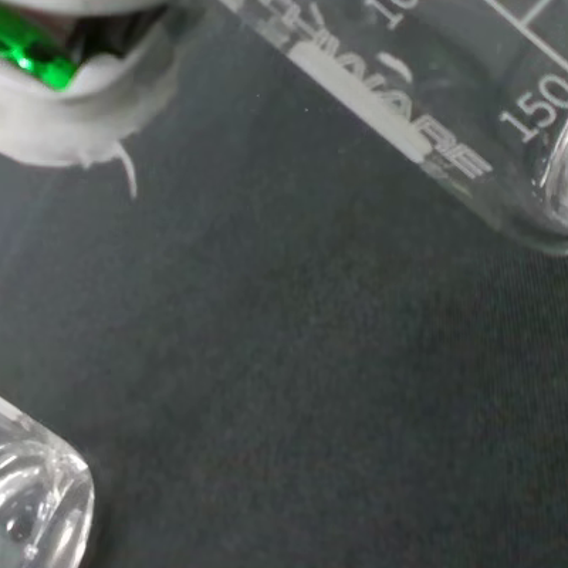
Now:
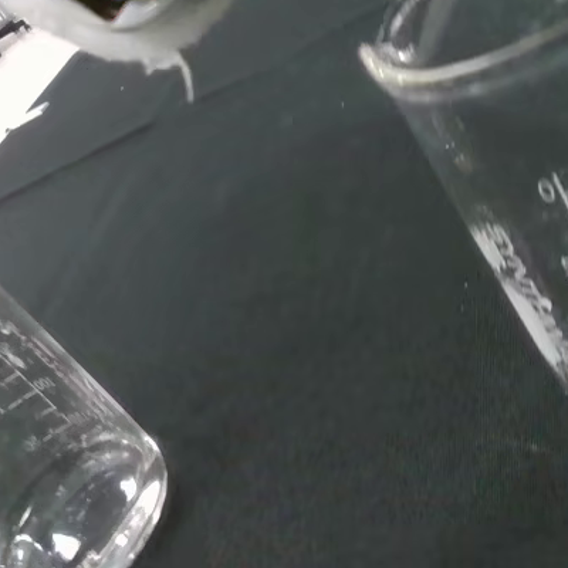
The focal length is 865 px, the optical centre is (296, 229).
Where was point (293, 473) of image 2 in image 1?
[253, 470]
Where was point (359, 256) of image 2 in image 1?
[329, 158]
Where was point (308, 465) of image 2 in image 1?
[274, 455]
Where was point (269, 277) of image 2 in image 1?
[221, 208]
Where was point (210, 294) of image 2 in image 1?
[155, 243]
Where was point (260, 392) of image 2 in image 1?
[211, 359]
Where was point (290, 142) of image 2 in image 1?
[244, 47]
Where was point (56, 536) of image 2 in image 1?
out of view
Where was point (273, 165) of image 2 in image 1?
[225, 77]
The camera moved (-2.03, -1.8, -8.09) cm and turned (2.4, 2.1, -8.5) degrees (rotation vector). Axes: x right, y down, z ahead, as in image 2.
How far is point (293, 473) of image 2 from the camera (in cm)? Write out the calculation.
Same point in image 1: (253, 470)
Lens distortion: small
Corrected for the turn = (253, 470) rotated by (-2.4, -2.1, 8.5) degrees = (182, 499)
Disparity in x = 182 - 293 = -111 px
Pixels from centre = 182 - 296 = -114 px
Depth = (focal length * move right - pixels from centre * move ahead) / disparity = (865 * (-2.03) - (-114) * (-8.09)) / (-111) = (-1755.95 - 922.26) / (-111) = -2678.21 / (-111) = 24.1 cm
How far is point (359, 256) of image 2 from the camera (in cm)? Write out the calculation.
Same point in image 1: (329, 158)
Lens distortion: small
Corrected for the turn = (329, 158) rotated by (-2.4, -2.1, 8.5) degrees = (305, 198)
Disparity in y = 198 - 256 = -58 px
Pixels from centre = 198 - 229 = -31 px
Depth = (focal length * move down - pixels from centre * move ahead) / disparity = (865 * (-1.8) - (-31) * (-8.09)) / (-58) = (-1557 - 250.79) / (-58) = -1807.79 / (-58) = 31.2 cm
